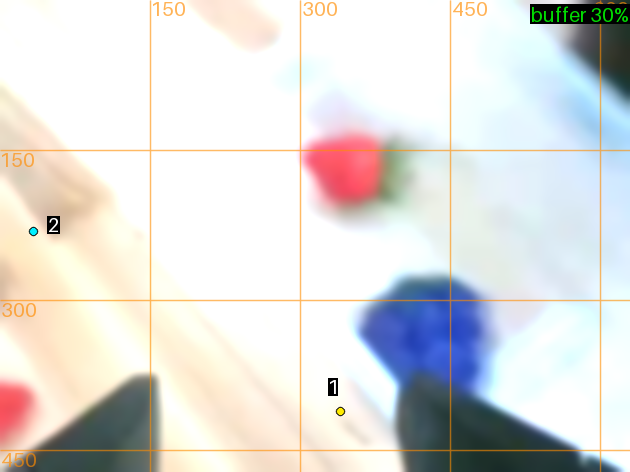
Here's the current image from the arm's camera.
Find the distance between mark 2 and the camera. 12.2 inches
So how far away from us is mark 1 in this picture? 11.1 inches
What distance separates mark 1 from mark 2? 6.7 inches
